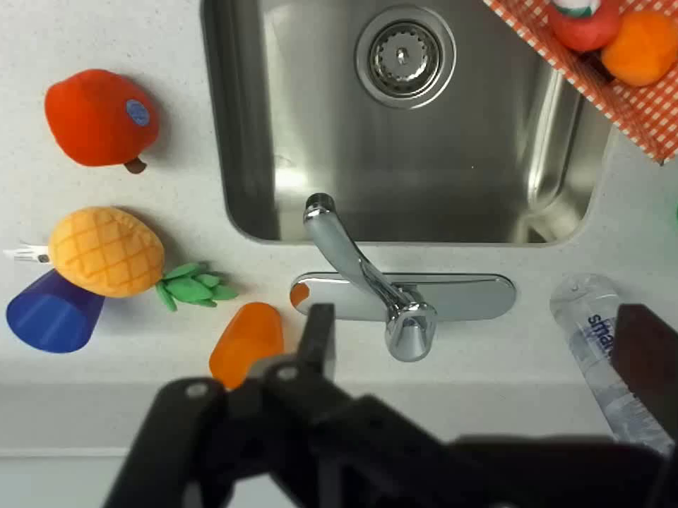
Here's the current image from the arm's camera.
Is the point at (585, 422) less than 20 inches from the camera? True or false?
false
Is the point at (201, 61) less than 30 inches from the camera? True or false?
true
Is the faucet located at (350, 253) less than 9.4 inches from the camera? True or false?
false
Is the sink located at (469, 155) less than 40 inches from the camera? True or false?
true
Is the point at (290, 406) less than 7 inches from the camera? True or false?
true
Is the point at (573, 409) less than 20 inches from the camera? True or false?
false
